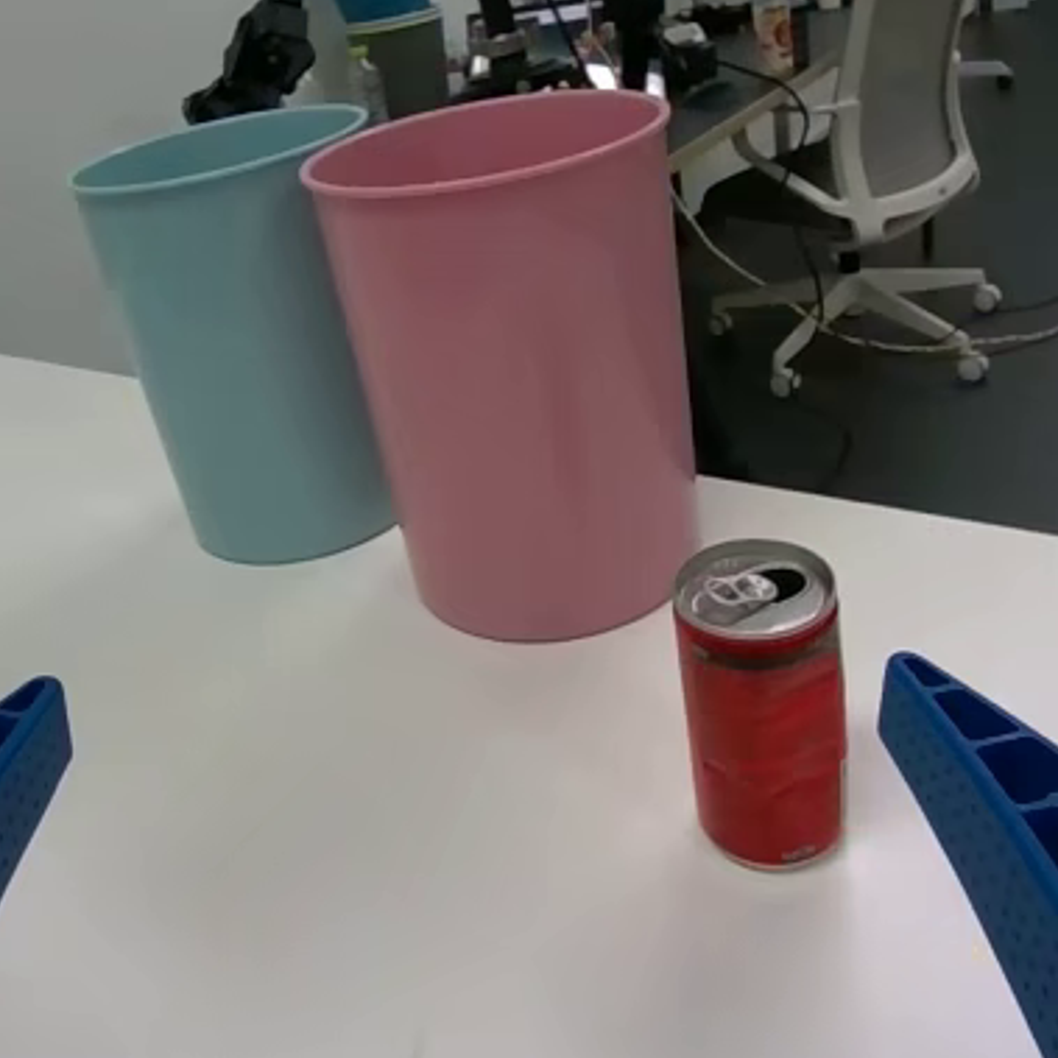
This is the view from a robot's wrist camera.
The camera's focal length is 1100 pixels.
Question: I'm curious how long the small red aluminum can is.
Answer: 0.112 meters

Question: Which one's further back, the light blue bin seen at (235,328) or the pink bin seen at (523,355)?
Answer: the light blue bin

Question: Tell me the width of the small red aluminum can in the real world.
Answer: 0.051 meters

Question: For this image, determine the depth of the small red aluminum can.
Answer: 0.340 meters

